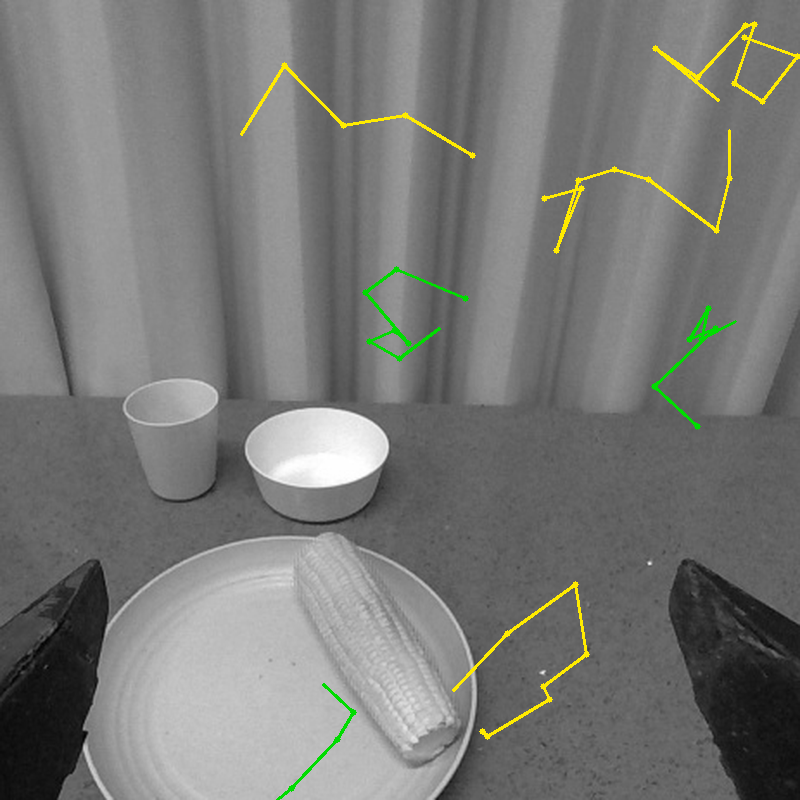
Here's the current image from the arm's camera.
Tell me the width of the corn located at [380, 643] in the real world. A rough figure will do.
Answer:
About 2 in
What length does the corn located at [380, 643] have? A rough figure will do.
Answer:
About 6 in
